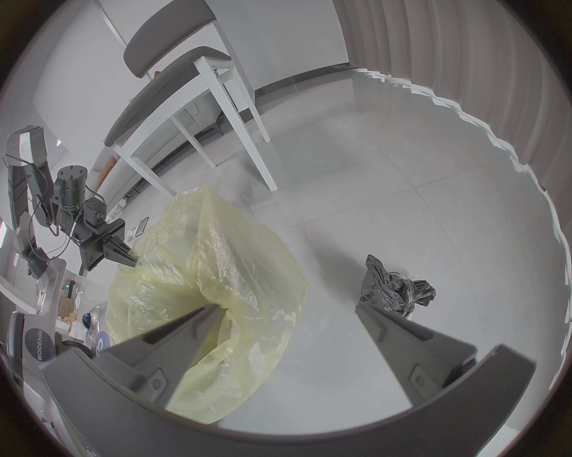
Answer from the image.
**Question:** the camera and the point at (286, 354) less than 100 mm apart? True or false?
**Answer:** False.

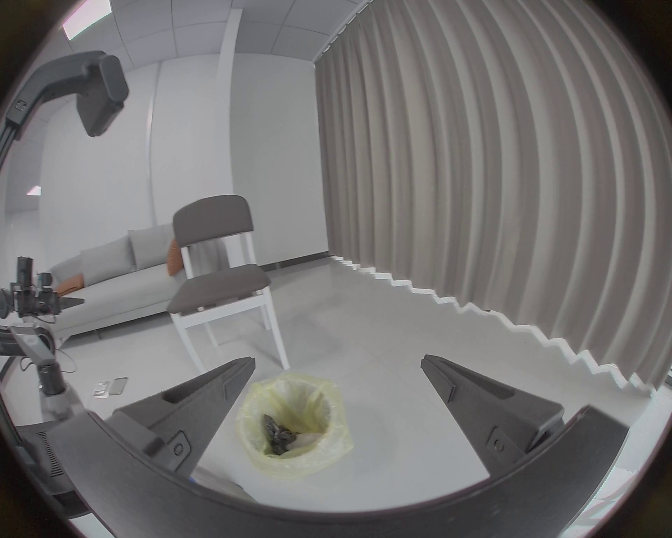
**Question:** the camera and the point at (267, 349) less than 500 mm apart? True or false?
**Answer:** False.

